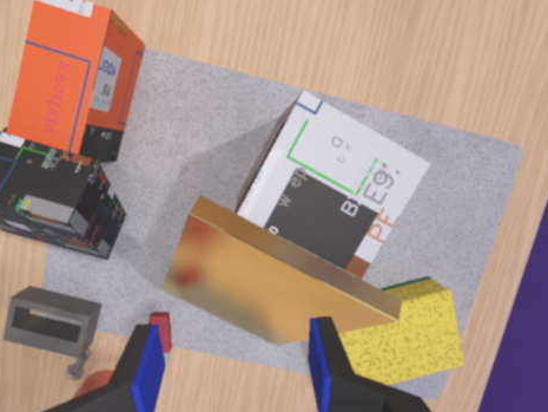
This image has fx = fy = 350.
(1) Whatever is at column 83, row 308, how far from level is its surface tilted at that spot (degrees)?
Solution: 89
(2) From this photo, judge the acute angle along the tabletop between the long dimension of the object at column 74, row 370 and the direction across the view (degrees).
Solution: 57
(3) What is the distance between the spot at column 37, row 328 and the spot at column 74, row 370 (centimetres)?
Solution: 5.2
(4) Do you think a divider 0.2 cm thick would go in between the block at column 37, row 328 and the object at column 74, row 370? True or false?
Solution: true
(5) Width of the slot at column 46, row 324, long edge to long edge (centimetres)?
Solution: 2.0
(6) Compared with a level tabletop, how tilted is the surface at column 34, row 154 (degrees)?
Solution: 30
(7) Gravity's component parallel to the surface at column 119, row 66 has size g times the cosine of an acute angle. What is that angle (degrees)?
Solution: 0
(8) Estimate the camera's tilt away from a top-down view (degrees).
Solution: 10
